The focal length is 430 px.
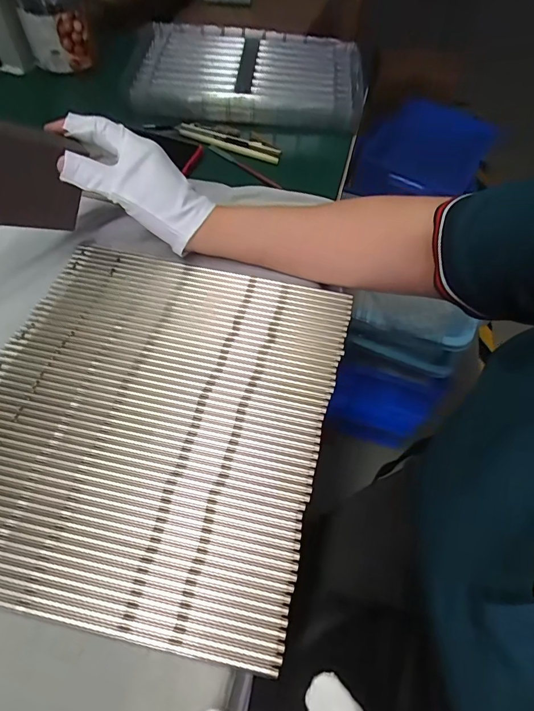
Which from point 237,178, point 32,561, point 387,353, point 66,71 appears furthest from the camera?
point 387,353

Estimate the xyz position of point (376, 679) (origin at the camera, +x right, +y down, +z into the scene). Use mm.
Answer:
(77, 228, 301)

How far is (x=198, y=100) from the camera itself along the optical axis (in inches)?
19.05

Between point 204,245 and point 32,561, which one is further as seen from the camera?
point 204,245

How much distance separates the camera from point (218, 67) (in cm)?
51.6

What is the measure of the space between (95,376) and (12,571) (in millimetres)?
135

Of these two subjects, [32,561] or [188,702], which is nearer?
[188,702]

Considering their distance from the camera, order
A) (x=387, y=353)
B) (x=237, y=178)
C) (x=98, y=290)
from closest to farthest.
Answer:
(x=98, y=290)
(x=237, y=178)
(x=387, y=353)

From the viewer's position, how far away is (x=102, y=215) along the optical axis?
1.343ft

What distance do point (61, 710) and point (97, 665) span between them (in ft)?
0.080

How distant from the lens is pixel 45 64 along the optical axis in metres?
0.509

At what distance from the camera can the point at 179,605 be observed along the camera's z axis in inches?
9.91

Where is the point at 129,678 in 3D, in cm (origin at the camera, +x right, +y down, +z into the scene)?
(-7.5, 17.7, 23.4)

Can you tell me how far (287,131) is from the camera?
0.503 meters

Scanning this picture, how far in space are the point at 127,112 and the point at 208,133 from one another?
9.4 centimetres

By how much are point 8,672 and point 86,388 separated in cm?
17.2

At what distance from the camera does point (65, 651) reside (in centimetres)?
23.9

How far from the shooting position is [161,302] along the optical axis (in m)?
0.365

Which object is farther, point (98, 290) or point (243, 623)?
point (98, 290)

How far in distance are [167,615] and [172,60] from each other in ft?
1.910

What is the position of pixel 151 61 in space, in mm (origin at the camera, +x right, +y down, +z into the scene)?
(-138, -354, 513)

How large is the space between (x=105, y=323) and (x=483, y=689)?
13.11 inches

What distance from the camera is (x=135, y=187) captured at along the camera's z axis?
336mm
